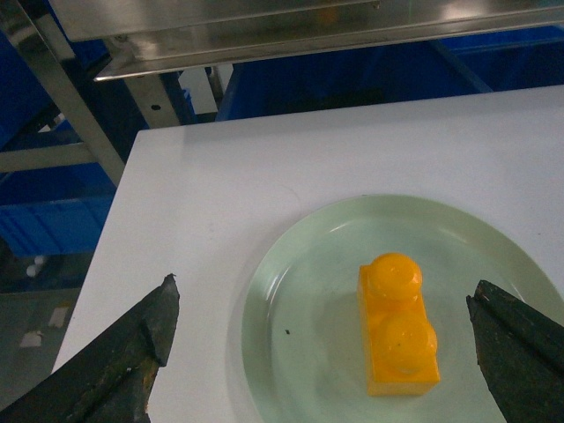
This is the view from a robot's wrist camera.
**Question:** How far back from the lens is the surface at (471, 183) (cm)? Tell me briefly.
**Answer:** I'd say 28.0 cm.

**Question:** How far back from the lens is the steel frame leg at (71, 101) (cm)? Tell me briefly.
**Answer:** I'd say 43.5 cm.

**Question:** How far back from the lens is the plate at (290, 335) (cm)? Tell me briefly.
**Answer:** I'd say 21.8 cm.

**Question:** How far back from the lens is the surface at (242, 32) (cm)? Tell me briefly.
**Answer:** I'd say 27.6 cm.

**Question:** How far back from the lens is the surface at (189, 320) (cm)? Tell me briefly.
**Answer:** I'd say 23.5 cm.

